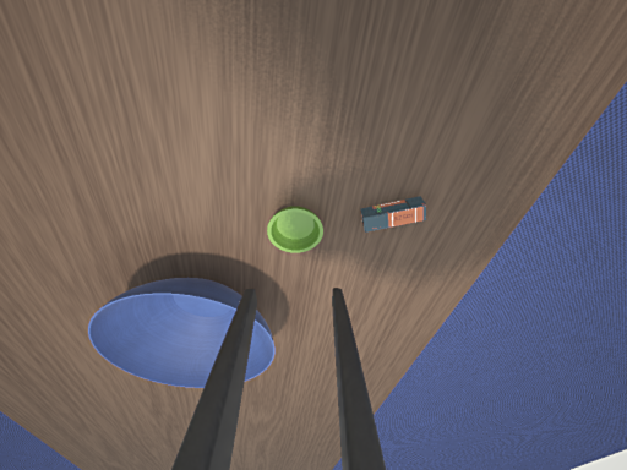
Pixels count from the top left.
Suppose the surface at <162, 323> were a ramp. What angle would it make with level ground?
Around 42 deg.

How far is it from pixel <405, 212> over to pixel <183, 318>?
Around 28.4cm.

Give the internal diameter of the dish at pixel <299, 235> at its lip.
Around 4.4cm.

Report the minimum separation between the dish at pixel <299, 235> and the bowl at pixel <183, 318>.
Around 5.8cm.

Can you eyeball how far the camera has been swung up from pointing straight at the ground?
Around 39 deg.

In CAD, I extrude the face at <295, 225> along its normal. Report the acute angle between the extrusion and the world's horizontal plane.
Around 90 deg.

